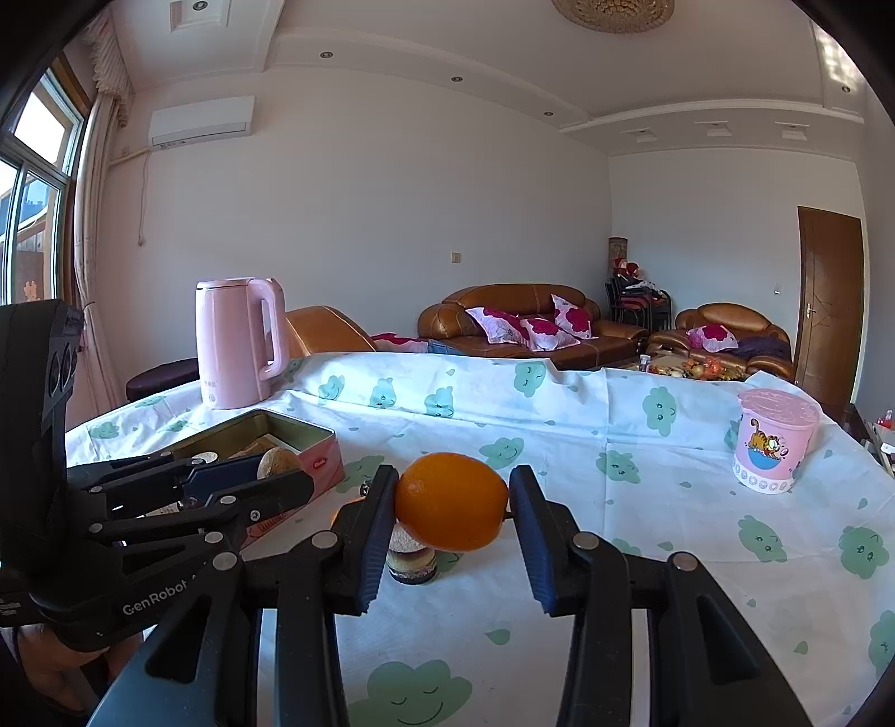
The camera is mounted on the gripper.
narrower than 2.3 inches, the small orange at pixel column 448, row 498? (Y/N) Y
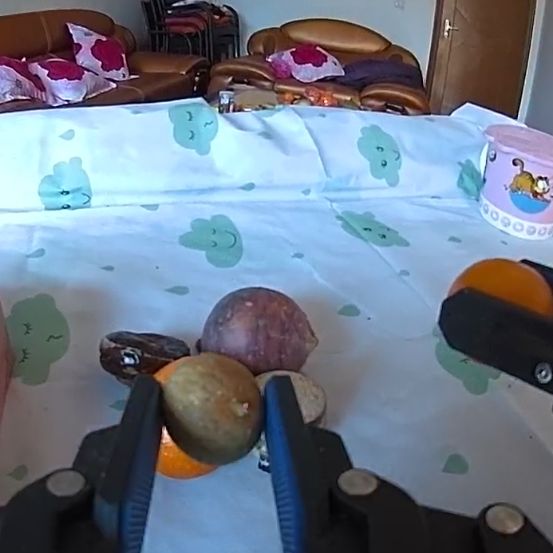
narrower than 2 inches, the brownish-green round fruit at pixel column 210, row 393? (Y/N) Y
